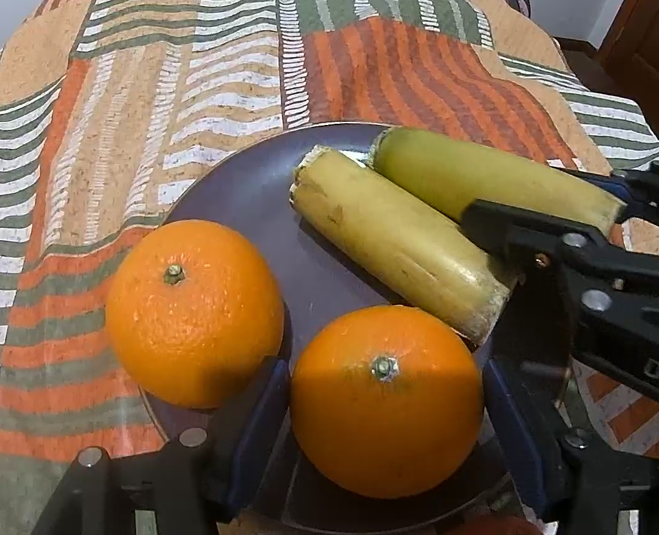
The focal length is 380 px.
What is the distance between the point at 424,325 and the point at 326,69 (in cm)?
20.7

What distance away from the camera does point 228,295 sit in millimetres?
115

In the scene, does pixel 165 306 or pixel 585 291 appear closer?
pixel 585 291

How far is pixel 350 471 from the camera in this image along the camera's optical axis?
0.311 feet

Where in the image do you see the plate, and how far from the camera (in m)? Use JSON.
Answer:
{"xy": [240, 189], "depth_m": 0.183}

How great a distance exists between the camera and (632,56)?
4.058 ft

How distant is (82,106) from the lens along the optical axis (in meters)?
0.23

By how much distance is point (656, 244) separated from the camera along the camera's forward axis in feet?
0.58

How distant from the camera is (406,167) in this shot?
0.16 metres

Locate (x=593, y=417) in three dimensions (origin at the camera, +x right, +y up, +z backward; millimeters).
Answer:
(115, -69, -129)

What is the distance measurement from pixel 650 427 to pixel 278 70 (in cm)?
31.9

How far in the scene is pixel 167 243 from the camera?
0.12 m

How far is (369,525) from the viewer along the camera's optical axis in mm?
110

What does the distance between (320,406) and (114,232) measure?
0.15m

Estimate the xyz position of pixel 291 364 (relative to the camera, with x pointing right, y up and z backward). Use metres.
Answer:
(-0.016, -0.039, -0.151)

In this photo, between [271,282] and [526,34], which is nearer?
[271,282]

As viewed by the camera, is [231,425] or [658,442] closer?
[231,425]

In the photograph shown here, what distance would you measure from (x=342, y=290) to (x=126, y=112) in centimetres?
20.4
